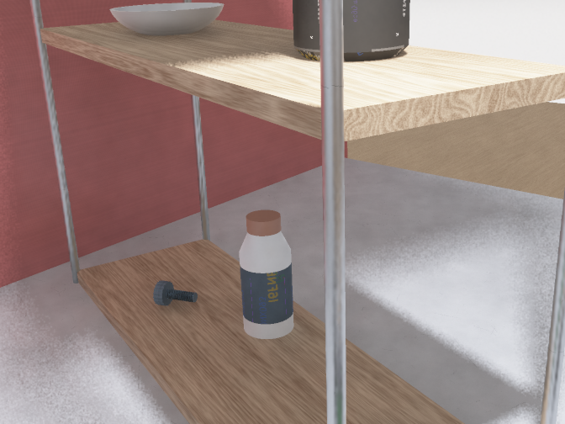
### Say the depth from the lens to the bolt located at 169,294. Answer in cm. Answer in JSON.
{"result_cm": 68.7}

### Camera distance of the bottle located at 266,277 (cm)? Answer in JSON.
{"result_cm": 60.6}

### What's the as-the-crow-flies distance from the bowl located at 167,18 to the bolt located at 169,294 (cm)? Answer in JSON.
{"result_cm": 26.7}

